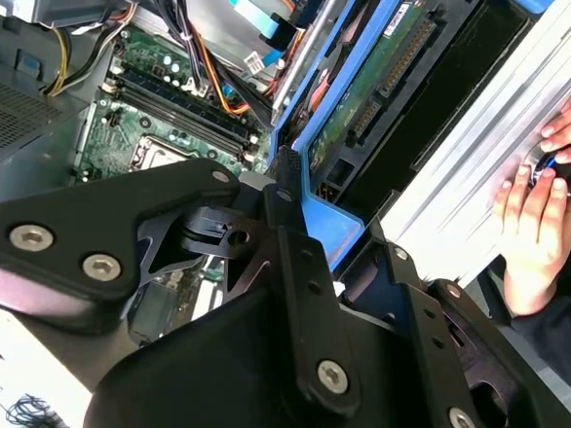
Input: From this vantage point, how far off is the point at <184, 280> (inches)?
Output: 19 in or so.
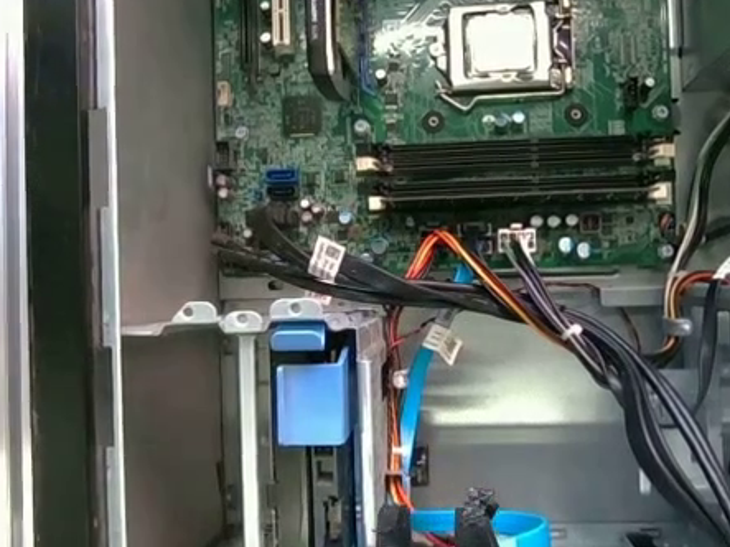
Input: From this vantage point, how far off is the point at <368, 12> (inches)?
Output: 14 in or so.
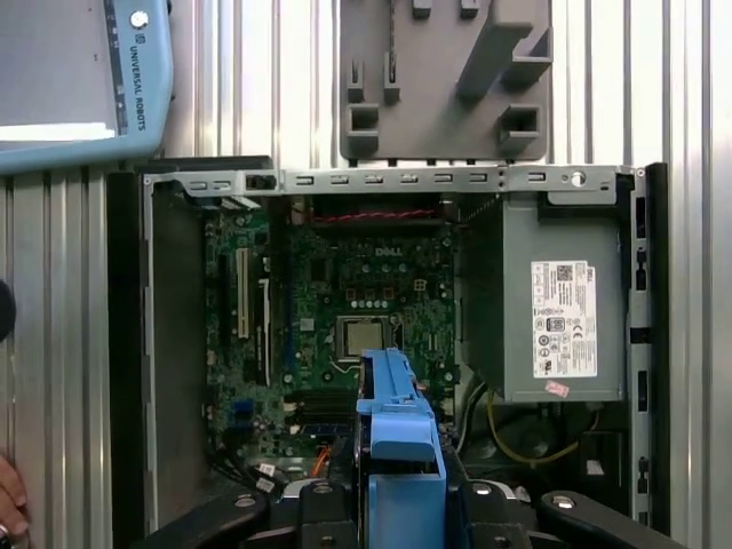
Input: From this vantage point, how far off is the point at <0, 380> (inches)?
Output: 18 in or so.
